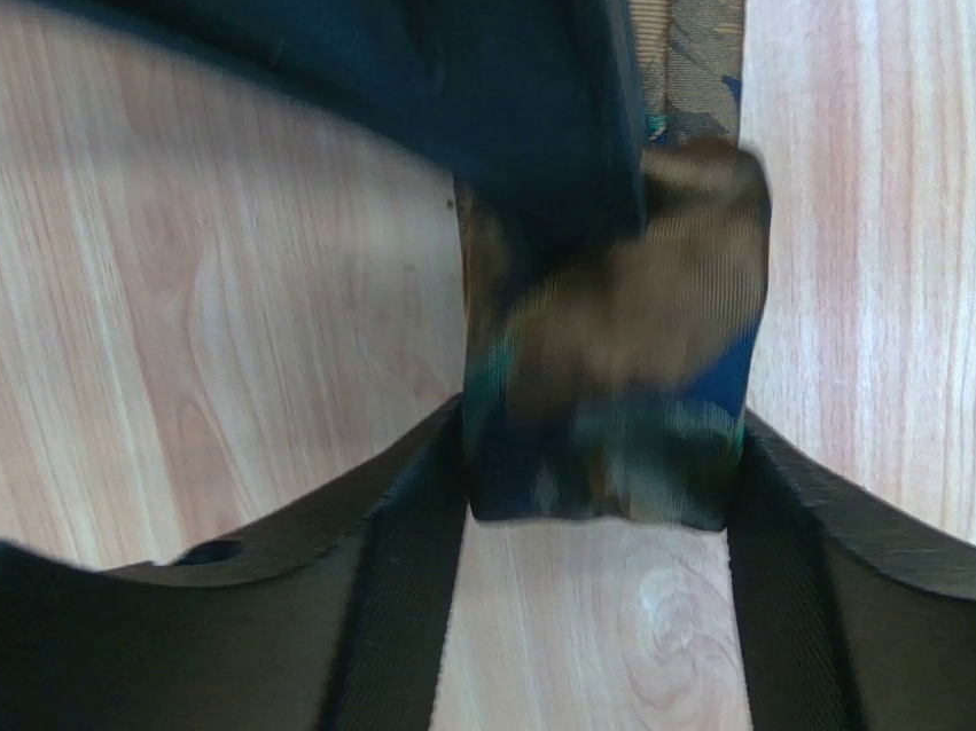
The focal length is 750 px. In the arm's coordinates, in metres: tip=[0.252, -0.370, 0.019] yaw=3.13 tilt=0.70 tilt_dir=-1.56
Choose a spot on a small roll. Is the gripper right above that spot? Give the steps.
Small roll: pixel (615, 371)
Spot straight below the gripper: (596, 420)
Gap right in the image: about 0.004 m
Gap up in the image: about 0.019 m
Image right, in the arm's axes = (cos(yaw), sin(yaw)) = (cos(3.13), sin(3.13)) = (-1.000, 0.012)
Image up, in the arm's axes = (-sin(yaw), cos(yaw)) = (-0.012, -1.000)
Move = gap right * image right + gap up * image up = 0.004 * (-1.000, 0.012) + 0.019 * (-0.012, -1.000) = (-0.004, -0.019) m
New position = tip + move = (0.252, -0.370) + (-0.004, -0.019) = (0.248, -0.389) m
Length of the move = sqrt((-0.004)^2 + (-0.019)^2) = 0.019 m
Lined up (within 0.02 m)? 0.019 < 0.02, so yes
